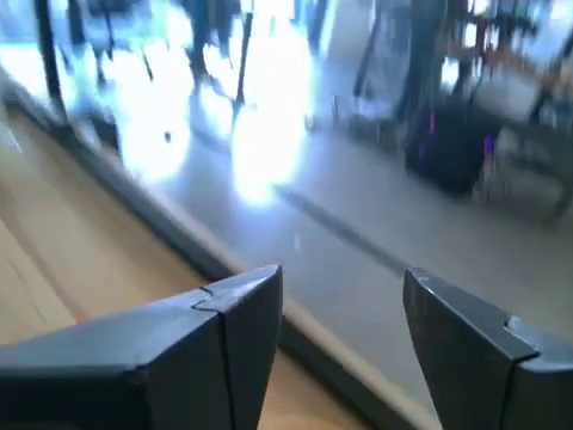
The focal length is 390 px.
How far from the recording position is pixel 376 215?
2150 millimetres

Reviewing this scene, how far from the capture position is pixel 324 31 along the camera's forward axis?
3.720 m

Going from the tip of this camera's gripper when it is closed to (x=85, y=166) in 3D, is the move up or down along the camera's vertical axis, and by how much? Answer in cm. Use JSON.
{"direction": "up", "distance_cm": 7.4}

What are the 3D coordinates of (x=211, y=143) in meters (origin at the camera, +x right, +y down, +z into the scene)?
(-0.472, -0.455, 2.513)

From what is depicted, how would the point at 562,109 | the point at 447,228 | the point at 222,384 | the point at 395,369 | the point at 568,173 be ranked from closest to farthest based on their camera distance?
the point at 222,384
the point at 395,369
the point at 447,228
the point at 568,173
the point at 562,109

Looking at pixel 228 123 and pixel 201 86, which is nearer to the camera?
pixel 228 123

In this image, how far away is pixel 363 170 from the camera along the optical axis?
8.550ft

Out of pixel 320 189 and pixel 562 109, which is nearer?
pixel 320 189

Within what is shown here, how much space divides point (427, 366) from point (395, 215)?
217.8 cm

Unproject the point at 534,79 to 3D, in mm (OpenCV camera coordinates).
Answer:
(1822, -998, 2711)

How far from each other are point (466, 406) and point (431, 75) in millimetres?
3388

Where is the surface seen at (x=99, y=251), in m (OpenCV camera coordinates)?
(-0.165, 0.032, 0.352)

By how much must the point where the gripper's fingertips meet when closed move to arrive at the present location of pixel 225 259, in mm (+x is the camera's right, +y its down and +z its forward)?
(-71, 21, 238)

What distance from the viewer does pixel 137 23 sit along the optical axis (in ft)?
10.263

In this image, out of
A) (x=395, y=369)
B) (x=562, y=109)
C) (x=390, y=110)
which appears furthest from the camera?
(x=390, y=110)

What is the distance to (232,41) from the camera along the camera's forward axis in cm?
333.9

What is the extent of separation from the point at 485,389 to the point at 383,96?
11.642ft

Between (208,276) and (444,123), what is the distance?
8.088ft

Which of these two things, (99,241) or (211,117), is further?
(211,117)

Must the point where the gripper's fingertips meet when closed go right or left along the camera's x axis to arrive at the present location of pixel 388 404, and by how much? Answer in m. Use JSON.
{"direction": "right", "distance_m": 0.052}

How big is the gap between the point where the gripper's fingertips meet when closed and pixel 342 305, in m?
1.482

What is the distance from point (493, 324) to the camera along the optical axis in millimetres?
68

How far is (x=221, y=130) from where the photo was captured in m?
2.690

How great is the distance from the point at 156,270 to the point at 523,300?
188.3cm

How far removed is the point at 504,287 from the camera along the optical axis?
5.863 feet

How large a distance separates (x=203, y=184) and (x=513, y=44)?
2669 mm

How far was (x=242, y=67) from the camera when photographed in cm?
332.2
